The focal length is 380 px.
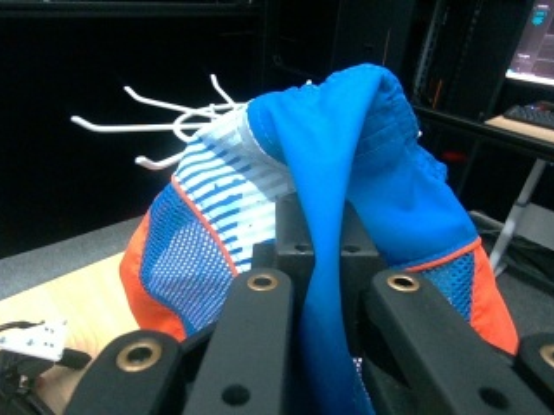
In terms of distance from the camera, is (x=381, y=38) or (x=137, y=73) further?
(x=381, y=38)

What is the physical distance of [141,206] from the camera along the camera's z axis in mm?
1691

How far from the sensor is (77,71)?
1.258 metres

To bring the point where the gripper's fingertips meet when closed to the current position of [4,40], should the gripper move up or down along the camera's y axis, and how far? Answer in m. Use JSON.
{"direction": "up", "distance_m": 0.501}

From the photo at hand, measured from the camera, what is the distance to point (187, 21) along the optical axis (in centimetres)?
142.6

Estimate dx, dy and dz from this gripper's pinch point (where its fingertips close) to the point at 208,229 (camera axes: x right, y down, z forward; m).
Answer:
(-0.032, -0.001, 0.023)

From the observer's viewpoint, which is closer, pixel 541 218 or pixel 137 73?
pixel 137 73

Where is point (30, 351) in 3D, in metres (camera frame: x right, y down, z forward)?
(-0.257, 0.151, 0.385)

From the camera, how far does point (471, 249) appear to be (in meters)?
0.126

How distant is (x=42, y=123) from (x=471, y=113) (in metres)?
1.811

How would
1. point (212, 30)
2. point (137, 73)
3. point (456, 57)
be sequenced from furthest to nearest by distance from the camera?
point (456, 57) → point (212, 30) → point (137, 73)

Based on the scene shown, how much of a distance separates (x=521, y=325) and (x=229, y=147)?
172.5cm

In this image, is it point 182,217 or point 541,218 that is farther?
point 541,218

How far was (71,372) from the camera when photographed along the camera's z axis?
0.512m

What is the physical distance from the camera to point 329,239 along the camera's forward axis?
0.286ft

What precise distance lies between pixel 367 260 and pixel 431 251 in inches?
2.07

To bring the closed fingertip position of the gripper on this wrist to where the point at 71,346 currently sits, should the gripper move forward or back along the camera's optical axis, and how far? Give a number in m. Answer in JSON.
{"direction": "forward", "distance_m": 0.435}

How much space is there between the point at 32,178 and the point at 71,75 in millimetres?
398

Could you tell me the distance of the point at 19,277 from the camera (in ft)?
4.394

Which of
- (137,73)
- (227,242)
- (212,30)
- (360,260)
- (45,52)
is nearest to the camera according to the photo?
(360,260)

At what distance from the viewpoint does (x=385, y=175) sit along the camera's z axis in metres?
0.127

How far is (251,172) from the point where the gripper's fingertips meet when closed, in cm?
3.8

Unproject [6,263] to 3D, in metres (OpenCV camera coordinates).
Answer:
(-1.016, 0.211, 1.384)

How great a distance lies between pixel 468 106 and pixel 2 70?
1870 mm

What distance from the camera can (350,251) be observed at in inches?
3.30

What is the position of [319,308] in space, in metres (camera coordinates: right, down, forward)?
(0.009, 0.022, 0.082)

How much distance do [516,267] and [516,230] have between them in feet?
0.976
